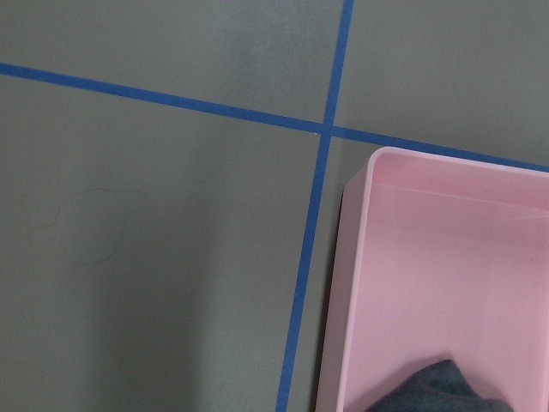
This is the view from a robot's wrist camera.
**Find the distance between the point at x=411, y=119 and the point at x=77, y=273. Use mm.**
Approximately 344 mm

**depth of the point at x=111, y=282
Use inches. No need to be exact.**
Approximately 14 in

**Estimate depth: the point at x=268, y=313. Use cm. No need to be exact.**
Approximately 37 cm

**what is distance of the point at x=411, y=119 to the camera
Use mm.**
Approximately 386 mm

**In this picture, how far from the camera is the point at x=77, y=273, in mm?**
Approximately 357 mm

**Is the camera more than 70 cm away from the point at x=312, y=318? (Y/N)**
N

